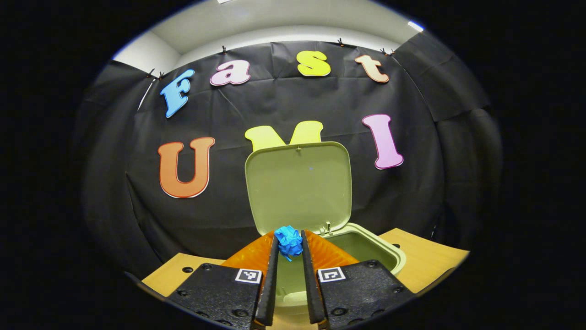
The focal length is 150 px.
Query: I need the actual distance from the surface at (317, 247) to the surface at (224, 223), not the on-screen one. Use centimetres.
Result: approx 50.9 cm
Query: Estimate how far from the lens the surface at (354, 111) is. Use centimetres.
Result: Looks like 59.7 cm.
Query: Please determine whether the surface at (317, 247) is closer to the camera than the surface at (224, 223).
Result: Yes.
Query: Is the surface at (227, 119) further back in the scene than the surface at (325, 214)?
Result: Yes.
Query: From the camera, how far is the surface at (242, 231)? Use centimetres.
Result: Roughly 49.3 cm.
